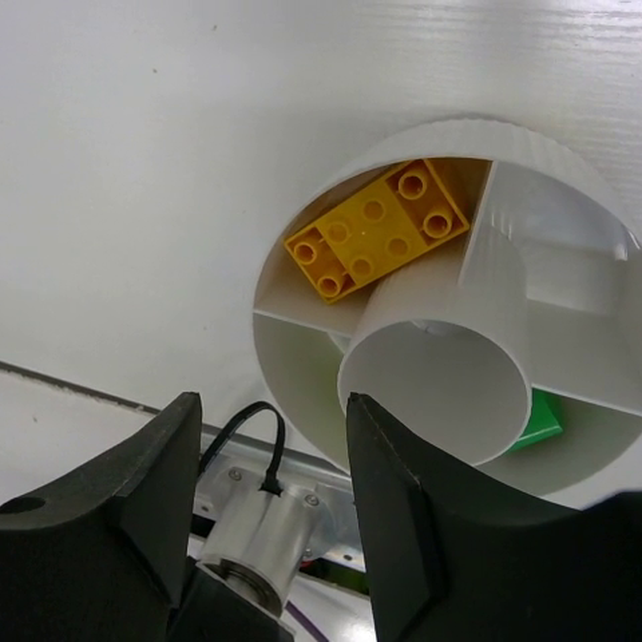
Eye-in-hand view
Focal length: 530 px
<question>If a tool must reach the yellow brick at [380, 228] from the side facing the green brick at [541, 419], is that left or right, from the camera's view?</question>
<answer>Right</answer>
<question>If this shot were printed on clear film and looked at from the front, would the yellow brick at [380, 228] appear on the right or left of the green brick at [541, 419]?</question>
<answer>Left</answer>
